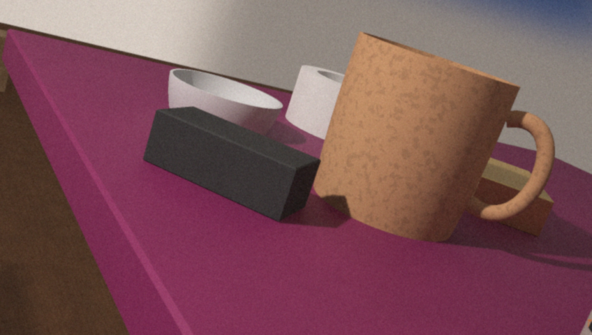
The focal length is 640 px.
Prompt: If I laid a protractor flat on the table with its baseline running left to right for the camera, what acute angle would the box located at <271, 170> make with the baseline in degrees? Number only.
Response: 22

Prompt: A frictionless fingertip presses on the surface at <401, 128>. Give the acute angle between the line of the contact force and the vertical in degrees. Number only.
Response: 89

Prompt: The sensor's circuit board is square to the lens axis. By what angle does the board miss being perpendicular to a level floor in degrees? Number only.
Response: 14

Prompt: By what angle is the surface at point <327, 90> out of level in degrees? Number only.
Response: 90

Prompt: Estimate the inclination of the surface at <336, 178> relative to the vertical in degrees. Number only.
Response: 5

